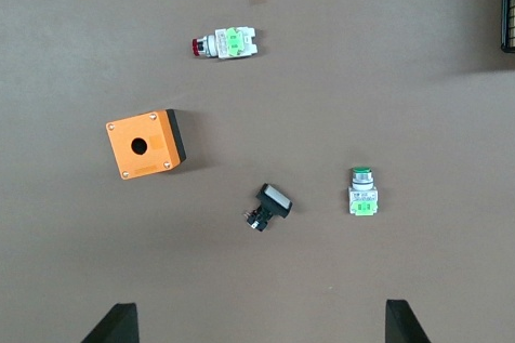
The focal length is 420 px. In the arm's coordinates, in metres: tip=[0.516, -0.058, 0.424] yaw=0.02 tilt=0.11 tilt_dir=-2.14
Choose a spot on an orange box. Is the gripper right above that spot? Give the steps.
Orange box: at (147, 140)
Spot straight below the gripper: (303, 138)
Offset right in the picture ~ -0.195 m
Offset up in the picture ~ 0.012 m
Picture right, in the arm's axes = (cos(yaw), sin(yaw)) = (cos(0.02), sin(0.02)) = (1.000, 0.020)
Picture up, in the arm's axes = (-sin(yaw), cos(yaw)) = (-0.020, 1.000)
Move = offset right * picture right + offset up * picture up = -0.195 * (1.000, 0.020) + 0.012 * (-0.020, 1.000) = (-0.195, 0.008) m
Target = tip + move = (0.516, -0.058) + (-0.195, 0.008) = (0.321, -0.050) m
Length of the move = sqrt((-0.195)**2 + 0.008**2) = 0.195 m
Lined up (within 0.02 m)? 0.195 >= 0.02, so no
